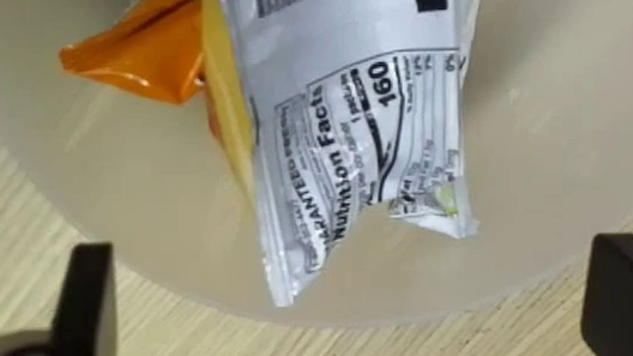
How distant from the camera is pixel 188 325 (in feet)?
1.139

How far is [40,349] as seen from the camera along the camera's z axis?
11.5 centimetres

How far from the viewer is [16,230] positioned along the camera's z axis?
0.328 meters

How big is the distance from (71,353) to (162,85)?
13.2cm

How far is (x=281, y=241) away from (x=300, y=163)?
21 millimetres

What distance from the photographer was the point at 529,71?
30.6 centimetres

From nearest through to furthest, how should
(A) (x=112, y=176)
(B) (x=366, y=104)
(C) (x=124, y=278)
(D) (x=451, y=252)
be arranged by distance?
1. (B) (x=366, y=104)
2. (A) (x=112, y=176)
3. (D) (x=451, y=252)
4. (C) (x=124, y=278)

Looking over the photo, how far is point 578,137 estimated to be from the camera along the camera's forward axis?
0.951 feet

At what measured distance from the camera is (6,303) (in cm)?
33.9

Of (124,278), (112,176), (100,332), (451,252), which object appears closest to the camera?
(100,332)

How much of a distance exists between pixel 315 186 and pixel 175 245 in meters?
0.050

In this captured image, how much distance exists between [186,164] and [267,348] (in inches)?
4.21

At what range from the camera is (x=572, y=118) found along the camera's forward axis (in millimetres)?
295

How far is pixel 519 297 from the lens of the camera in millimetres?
351

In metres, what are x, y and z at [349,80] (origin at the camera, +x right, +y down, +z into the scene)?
(0.008, -0.024, 0.223)

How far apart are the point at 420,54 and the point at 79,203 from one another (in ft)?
0.322

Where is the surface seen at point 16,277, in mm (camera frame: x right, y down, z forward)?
(-118, 40, 335)

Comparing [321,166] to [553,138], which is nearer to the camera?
[321,166]

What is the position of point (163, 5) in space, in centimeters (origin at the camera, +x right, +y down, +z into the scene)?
(-4.3, -4.9, 24.4)

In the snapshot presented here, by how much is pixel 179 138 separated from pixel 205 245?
4.0 centimetres

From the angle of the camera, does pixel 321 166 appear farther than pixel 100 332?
Yes

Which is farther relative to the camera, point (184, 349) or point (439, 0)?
point (184, 349)

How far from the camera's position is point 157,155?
27.0 centimetres
